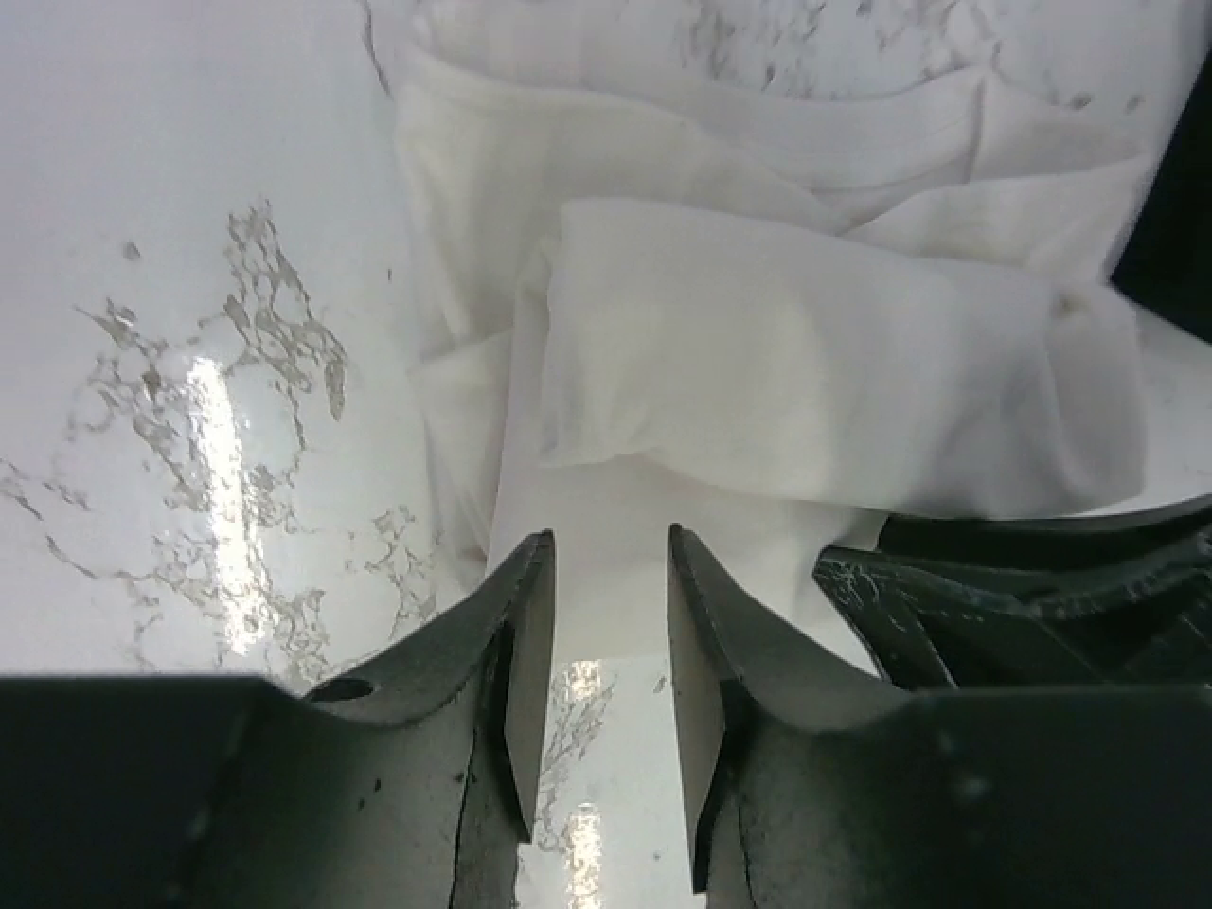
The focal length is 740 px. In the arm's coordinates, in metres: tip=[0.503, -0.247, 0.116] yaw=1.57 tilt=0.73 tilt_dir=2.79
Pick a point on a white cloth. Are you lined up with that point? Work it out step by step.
White cloth: pixel (781, 360)
Where the gripper would land if lowered vertically: (545, 479)
Gap right in the picture: about 0.059 m
Gap up in the picture: about 0.033 m
Picture right, in the arm's axes = (cos(yaw), sin(yaw)) = (cos(1.57), sin(1.57)) = (0.001, 1.000)
Picture up, in the arm's axes = (-sin(yaw), cos(yaw)) = (-1.000, 0.001)
Move = gap right * picture right + gap up * picture up = 0.059 * (0.001, 1.000) + 0.033 * (-1.000, 0.001) = (-0.033, 0.059) m
Goal = tip + move = (0.503, -0.247) + (-0.033, 0.059) = (0.470, -0.188) m
Distance to move = sqrt((-0.033)^2 + 0.059^2) = 0.068 m
Lined up (within 0.02 m)? 0.068 >= 0.02, so no
